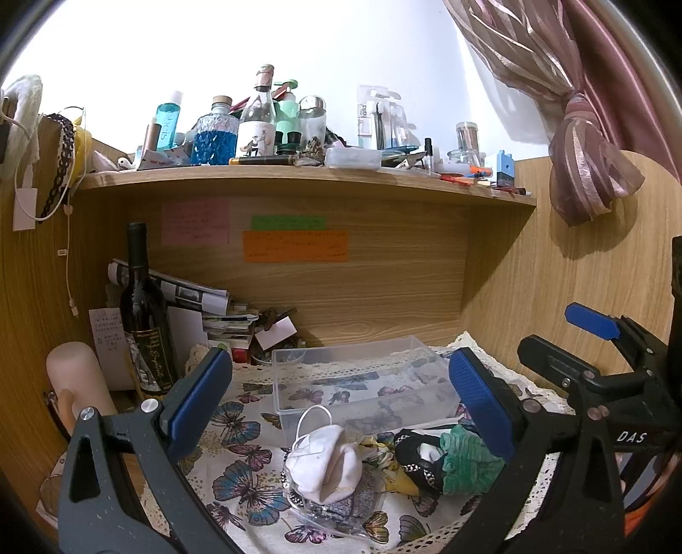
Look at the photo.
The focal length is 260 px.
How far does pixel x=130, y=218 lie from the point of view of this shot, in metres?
Close to 0.39 metres.
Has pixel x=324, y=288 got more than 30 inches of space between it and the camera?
Nope.
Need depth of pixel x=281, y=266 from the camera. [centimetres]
Looks like 51 centimetres.
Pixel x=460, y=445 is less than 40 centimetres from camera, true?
Yep.
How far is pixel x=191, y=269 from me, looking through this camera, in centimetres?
Around 46 centimetres.
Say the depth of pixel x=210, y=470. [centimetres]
Around 20 centimetres.
